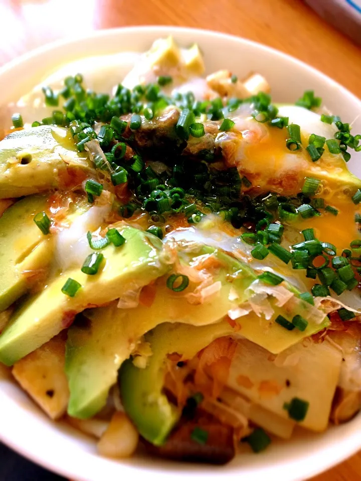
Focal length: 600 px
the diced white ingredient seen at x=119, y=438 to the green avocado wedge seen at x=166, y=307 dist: 4 cm
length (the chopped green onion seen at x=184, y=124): 1 cm
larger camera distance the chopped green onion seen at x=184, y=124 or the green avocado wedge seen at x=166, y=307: The chopped green onion
